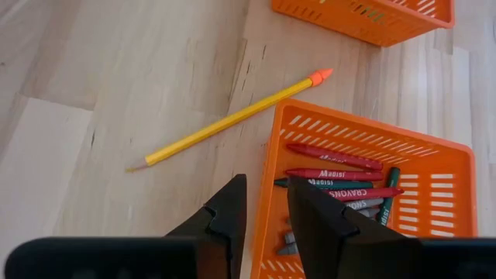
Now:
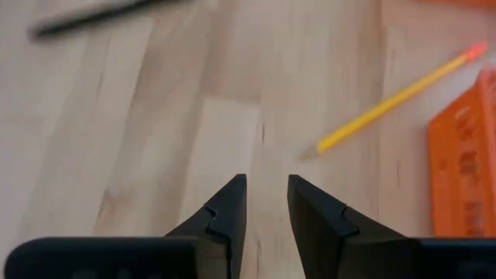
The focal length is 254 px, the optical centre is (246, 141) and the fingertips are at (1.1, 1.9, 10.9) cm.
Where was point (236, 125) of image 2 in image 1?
[62, 129]
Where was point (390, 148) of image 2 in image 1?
[227, 162]
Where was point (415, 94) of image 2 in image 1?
[259, 111]
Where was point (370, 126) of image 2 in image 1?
[210, 140]
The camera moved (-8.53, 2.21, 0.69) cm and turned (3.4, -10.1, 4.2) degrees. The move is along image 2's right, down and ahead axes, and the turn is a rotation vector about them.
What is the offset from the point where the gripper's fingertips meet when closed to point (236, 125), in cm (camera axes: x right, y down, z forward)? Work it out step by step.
Match in image 1: (62, 129)
Lens distortion: small
Corrected for the turn = (62, 129) rotated by (-3.4, 10.1, -4.2) degrees = (123, 155)
Shift in x = 123 − 236 = -113 px
Pixels from centre = 123 − 246 = -123 px
Depth = (focal length × move right − pixels from centre × move ahead) / shift = (254 × (-8.53) − (-123) × 0.69) / (-113) = (-2166.62 − (-84.87)) / (-113) = -2081.75 / (-113) = 18.4 cm
Right of the camera = (x − centre x) × depth / focal length = (236 − 246) × 18.4 / 254 = -0.7 cm
Down from the camera = (y − centre y) × depth / focal length = (125 − 141) × 18.4 / 254 = -1.2 cm
From the fingertips = (right, down, depth) − fingertips = (-0.7, -1.2, 18.4) − (1.1, 1.9, 10.9) = (-1.8, -3.1, 7.5) cm
Between the fingers? no
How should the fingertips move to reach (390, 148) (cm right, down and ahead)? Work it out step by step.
Match in image 1: (227, 162)
Lens distortion: small
Corrected for the turn = (227, 162) rotated by (-3.4, 10.1, -4.2) degrees = (274, 177)
Shift in x = 274 − 390 = -116 px
Pixels from centre = 274 − 246 = 28 px
Depth = (focal length × move right − pixels from centre × move ahead) / shift = (254 × (-8.53) − 28 × 0.69) / (-116) = (-2166.62 − 19.32) / (-116) = -2185.94 / (-116) = 18.8 cm
Right of the camera ≈ 10.8 cm
Down from the camera ≈ 0.5 cm
From the fingertips = (right, down, depth) − fingertips = (10.8, 0.5, 18.8) − (1.1, 1.9, 10.9) = (9.7, -1.4, 7.9) cm
Between the fingers? no
